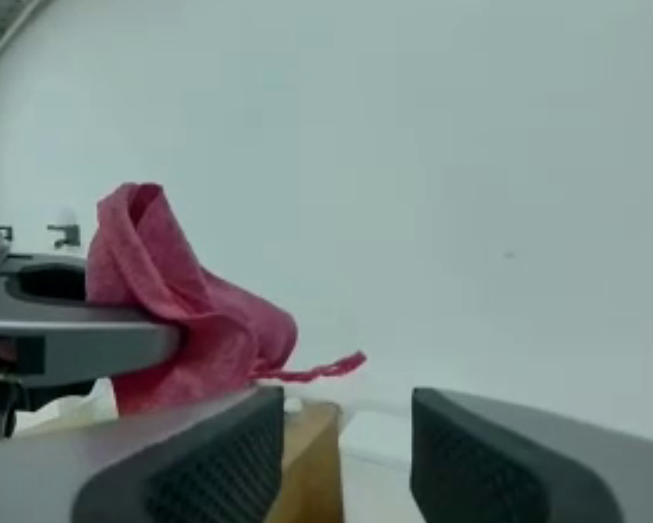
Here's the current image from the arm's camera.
Q1. Let me know the depth of pixel (566, 50). Use mm. Leave out the unit.
A1. 564

Q2. Depth estimate for pixel (259, 412), please. Use mm. Leave out the unit.
A2. 103

Q3. Report the depth value at pixel (592, 119). Use mm. Leave out the unit.
A3. 567

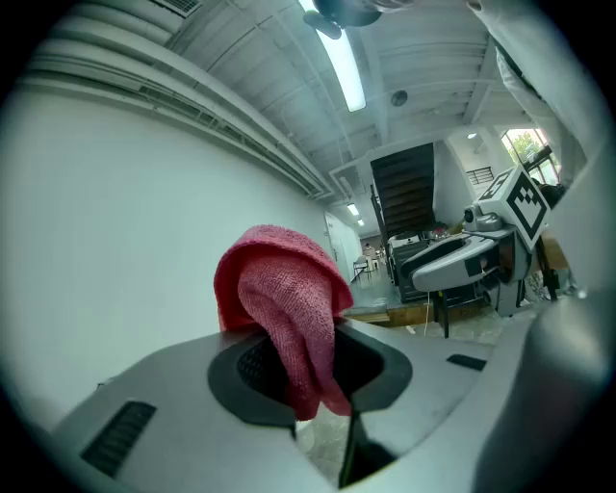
Q4. Let me know the depth of pixel (230, 122). Use mm. Leave out the unit.
A4. 1031

Q5. Depth estimate for pixel (241, 218), please. Use mm. Leave out the unit.
A5. 1375

Q6. Report the depth value at pixel (393, 350). Use mm. Leave out the unit.
A6. 55

